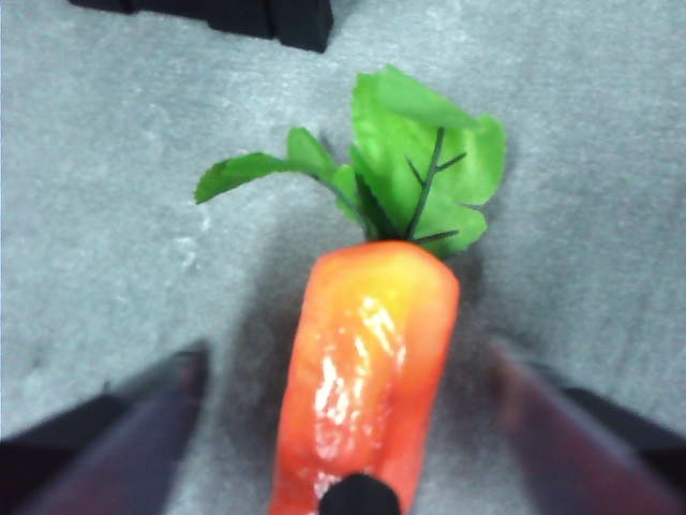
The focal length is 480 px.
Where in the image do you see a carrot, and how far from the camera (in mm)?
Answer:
(x=364, y=355), 105 millimetres
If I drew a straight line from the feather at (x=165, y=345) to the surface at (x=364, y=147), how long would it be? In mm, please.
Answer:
Not in the image
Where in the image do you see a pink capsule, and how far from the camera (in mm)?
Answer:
Not in view
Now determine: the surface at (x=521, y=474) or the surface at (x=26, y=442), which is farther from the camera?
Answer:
surface at (x=521, y=474)
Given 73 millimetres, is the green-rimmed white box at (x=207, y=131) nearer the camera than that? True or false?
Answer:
Not visible
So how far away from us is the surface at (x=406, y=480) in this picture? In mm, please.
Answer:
110
